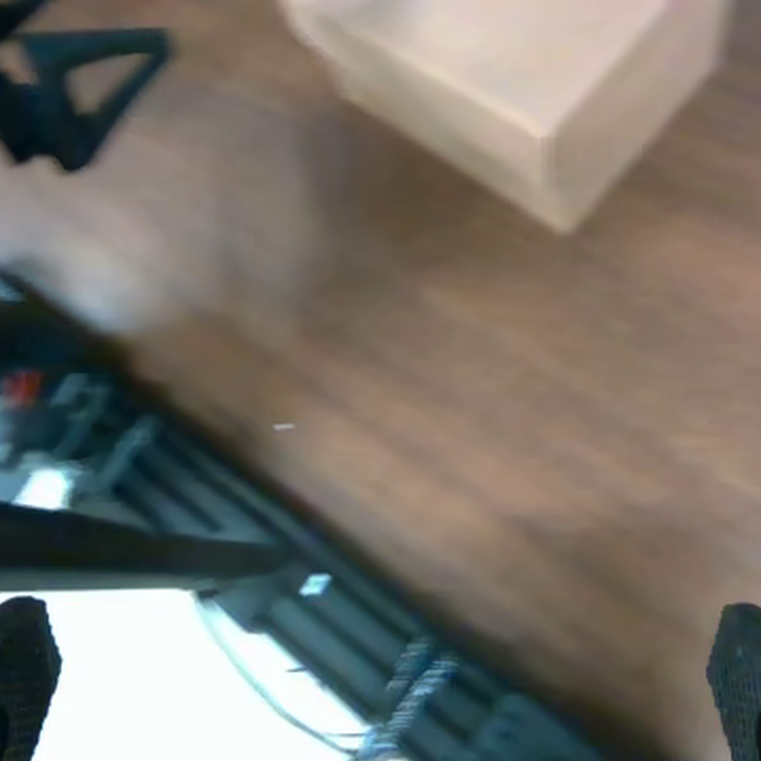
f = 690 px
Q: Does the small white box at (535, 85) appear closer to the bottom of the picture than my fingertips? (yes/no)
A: No.
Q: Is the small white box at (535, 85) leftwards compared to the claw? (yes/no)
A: No.
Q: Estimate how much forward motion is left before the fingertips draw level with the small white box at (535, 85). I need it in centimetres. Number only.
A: 27.1
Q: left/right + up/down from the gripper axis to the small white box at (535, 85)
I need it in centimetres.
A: 6.7 right / 6.3 up
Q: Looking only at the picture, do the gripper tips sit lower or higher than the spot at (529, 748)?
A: Higher.
